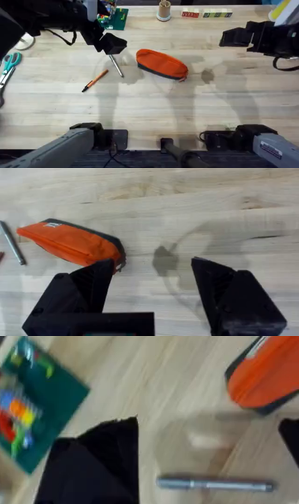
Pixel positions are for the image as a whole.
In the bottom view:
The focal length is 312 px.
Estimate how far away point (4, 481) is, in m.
0.492
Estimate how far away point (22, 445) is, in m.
0.475
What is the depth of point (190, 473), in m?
0.407
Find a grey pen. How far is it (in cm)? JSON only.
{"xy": [215, 485], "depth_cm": 38.8}
